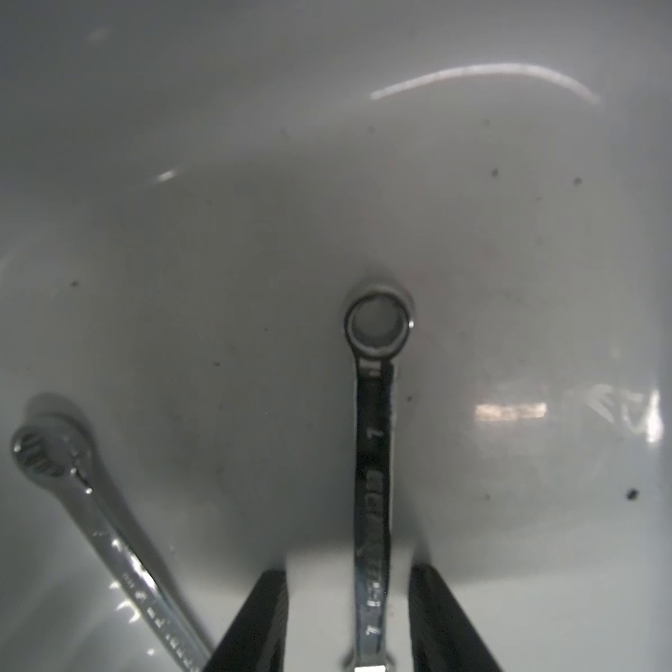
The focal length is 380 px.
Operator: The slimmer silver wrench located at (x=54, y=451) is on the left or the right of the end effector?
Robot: left
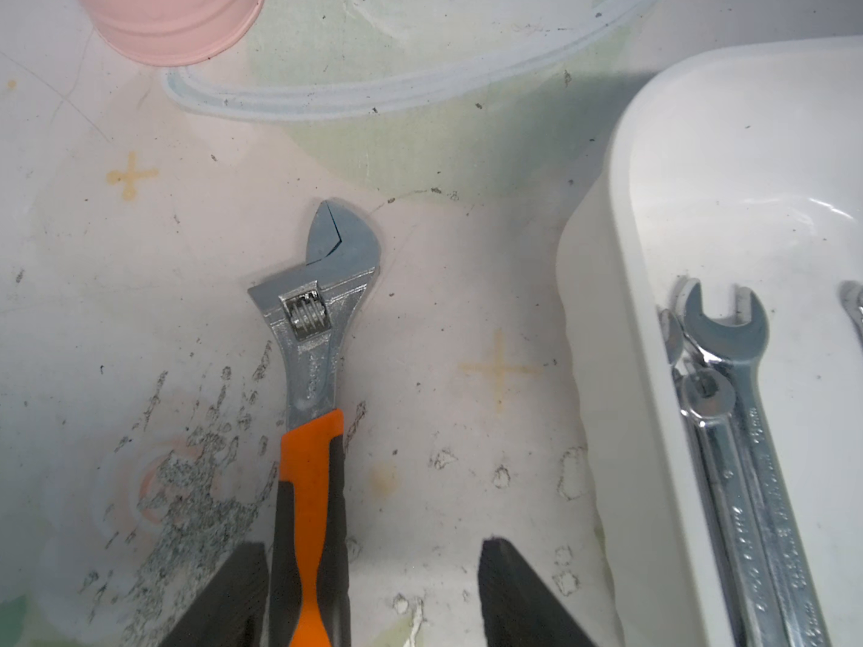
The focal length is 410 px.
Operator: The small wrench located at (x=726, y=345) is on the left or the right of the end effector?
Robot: right
